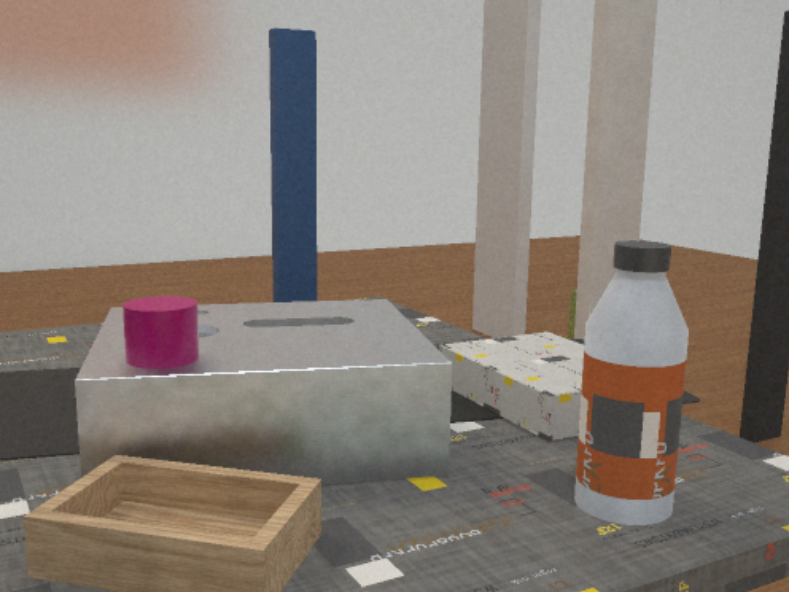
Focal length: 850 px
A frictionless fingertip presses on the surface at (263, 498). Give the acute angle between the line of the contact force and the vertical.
90°
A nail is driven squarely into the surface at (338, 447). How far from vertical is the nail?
90°
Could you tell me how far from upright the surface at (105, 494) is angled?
0°
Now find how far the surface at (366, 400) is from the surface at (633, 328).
160 mm
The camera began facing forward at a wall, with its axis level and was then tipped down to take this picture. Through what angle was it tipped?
11°
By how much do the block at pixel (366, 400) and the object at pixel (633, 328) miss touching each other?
77 mm
